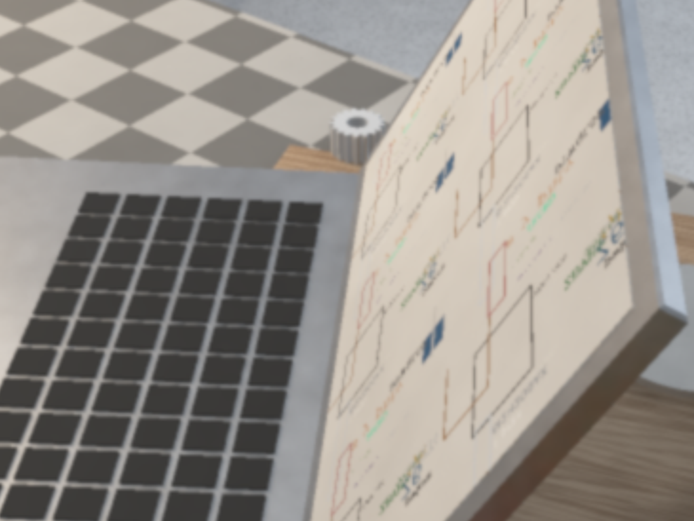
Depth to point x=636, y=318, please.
28.9 centimeters.
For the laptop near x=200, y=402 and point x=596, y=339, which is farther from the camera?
The laptop near x=200, y=402.
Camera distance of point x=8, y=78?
75.7 centimeters.
